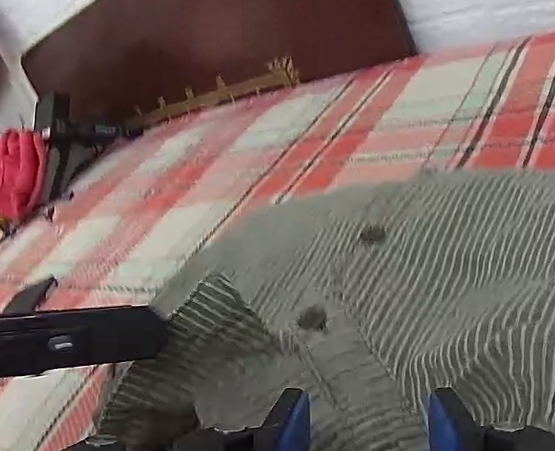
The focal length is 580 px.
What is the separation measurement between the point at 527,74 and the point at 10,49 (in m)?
1.06

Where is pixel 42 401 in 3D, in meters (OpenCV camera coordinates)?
(-0.174, 0.123, 0.392)

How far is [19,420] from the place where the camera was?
388 mm

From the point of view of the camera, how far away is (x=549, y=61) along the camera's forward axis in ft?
1.44

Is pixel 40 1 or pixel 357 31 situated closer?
pixel 357 31

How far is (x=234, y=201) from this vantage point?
0.51 m

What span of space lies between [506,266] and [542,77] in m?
0.28

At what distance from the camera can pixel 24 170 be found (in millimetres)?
911

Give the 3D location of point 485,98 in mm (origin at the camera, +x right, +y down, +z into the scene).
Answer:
(164, -103, 446)

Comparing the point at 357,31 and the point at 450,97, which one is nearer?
the point at 450,97

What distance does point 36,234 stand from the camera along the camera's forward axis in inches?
30.62

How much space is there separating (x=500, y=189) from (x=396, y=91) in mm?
328

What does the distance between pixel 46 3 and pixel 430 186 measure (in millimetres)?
946

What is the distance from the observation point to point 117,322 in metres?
0.21

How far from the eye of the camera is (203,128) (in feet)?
2.53

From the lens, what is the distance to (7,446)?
369 mm

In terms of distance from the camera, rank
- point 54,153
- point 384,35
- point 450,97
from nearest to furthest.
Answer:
1. point 450,97
2. point 384,35
3. point 54,153

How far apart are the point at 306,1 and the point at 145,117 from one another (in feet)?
1.34

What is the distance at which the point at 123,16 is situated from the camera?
86.3 centimetres

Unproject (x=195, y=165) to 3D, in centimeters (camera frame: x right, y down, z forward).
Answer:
(-9.3, -6.7, 65.8)

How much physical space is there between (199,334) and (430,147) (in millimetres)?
272

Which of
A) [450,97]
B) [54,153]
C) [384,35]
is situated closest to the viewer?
[450,97]
